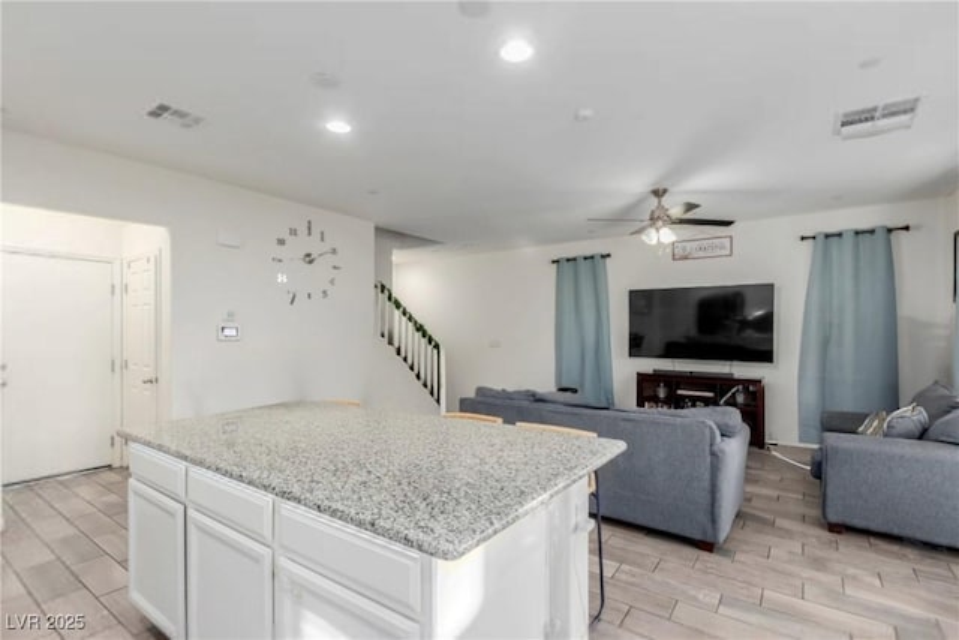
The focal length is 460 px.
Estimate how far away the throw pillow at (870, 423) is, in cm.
365.4
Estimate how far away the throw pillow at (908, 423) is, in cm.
311.3
